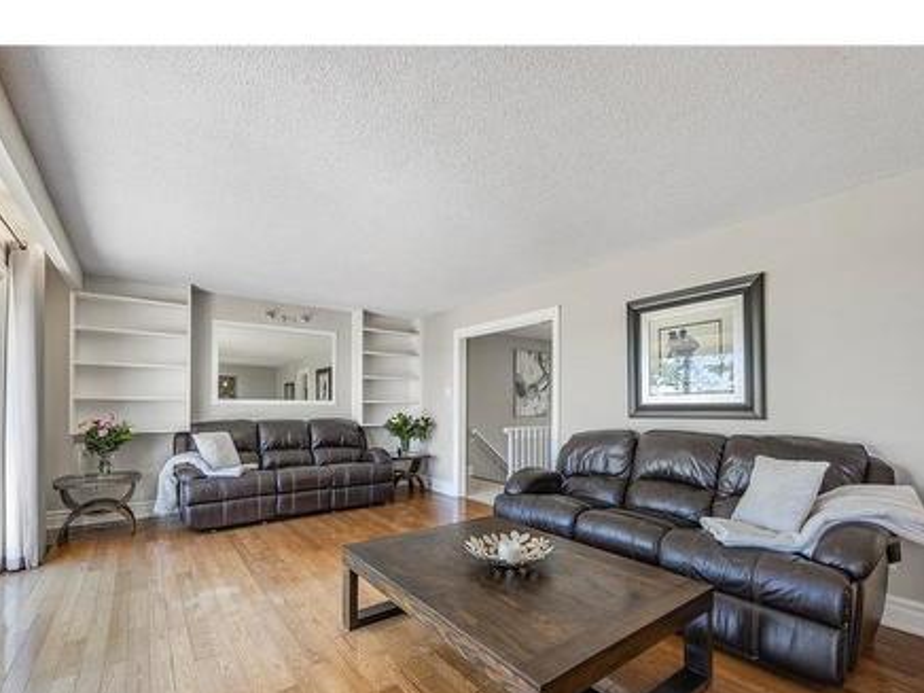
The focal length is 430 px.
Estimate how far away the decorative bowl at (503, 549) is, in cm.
184.9
